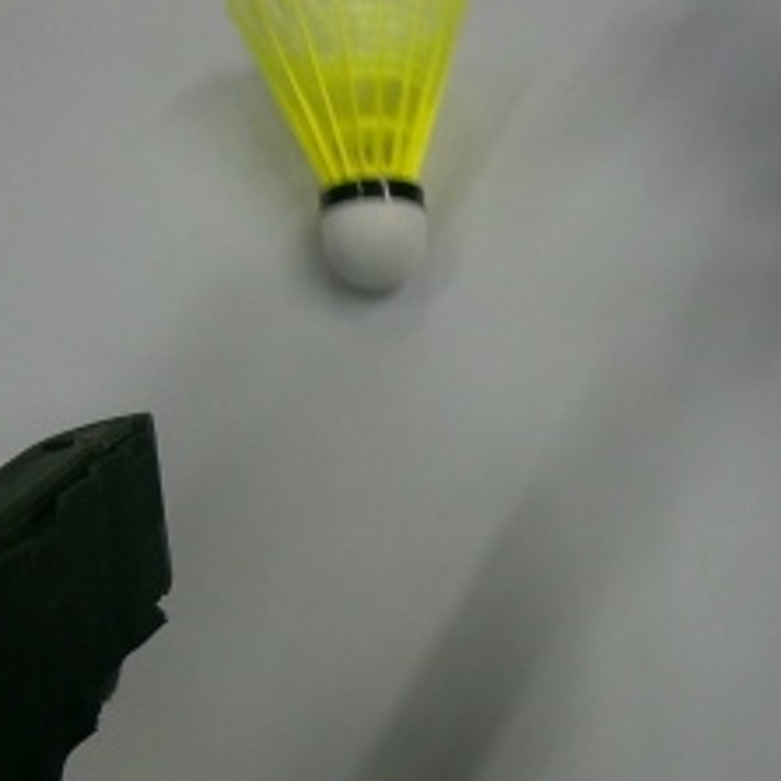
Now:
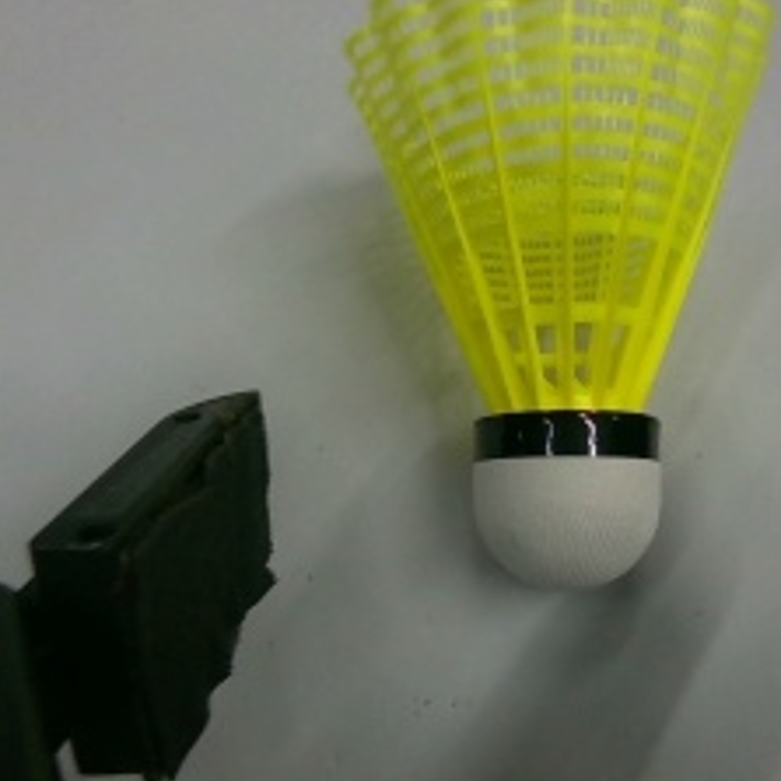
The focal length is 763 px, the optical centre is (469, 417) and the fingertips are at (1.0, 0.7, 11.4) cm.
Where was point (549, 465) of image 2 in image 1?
[357, 206]
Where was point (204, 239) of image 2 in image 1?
[148, 121]
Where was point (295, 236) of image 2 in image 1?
[206, 115]
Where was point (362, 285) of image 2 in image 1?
[255, 145]
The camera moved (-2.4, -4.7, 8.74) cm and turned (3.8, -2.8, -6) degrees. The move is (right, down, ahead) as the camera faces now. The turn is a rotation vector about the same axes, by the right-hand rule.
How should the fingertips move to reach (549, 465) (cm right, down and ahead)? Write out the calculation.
Same point in image 1: (357, 206)
Lens distortion: small
Without the rotation = (357, 206) rotated by (-3.8, 2.8, 6) degrees = (416, 252)
Shift in y = 252 − 465 = -213 px
Pixels from centre = 252 − 417 = -165 px
Depth = (focal length × move down − pixels from centre × move ahead) ÷ shift = (763 × (-4.7) − (-165) × 8.74) ÷ (-213) = (-3586.1 − (-1442.1)) ÷ (-213) = -2144 ÷ (-213) = 10.1 cm
Right of the camera = (x − centre x) × depth ÷ focal length = (549 − 469) × 10.1 ÷ 763 = 1.1 cm
Down from the camera = (y − centre y) × depth ÷ focal length = (465 − 417) × 10.1 ÷ 763 = 0.6 cm
Offset = (right, down, depth) − fingertips = (1.1, 0.6, 10.1) − (1.0, 0.7, 11.4) = (0.1, -0.1, -1.3) cm
Between the fingers? yes
